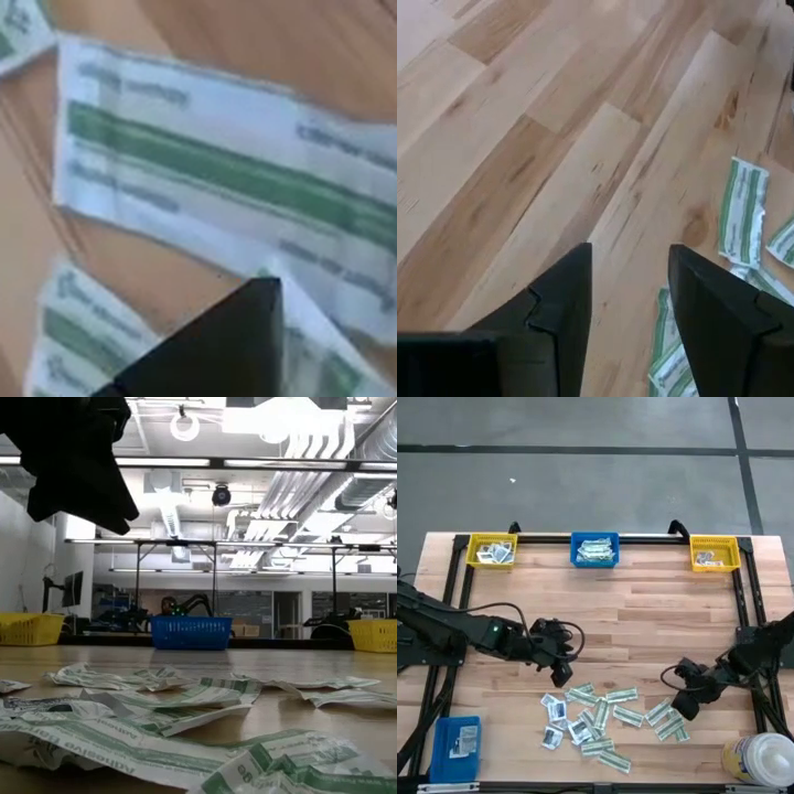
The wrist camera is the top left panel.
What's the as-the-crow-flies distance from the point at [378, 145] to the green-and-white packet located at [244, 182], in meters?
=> 0.028 meters
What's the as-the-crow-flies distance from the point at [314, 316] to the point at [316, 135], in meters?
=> 0.030 meters
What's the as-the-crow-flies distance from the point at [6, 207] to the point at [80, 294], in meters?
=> 0.029 meters
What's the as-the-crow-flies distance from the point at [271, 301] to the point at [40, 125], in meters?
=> 0.094 meters
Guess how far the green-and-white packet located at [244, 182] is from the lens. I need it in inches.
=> 5.5 inches
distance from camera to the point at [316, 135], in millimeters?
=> 128 millimeters
